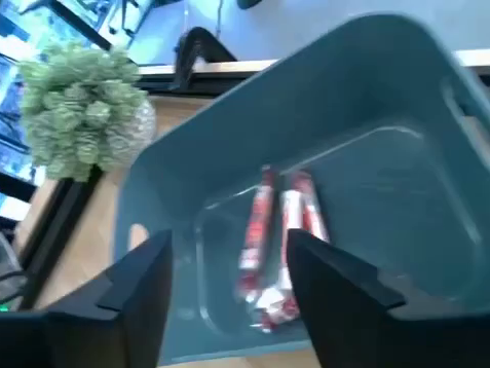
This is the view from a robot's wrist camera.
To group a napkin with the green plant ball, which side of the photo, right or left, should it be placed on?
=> left
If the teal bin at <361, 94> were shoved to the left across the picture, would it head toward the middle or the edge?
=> the middle
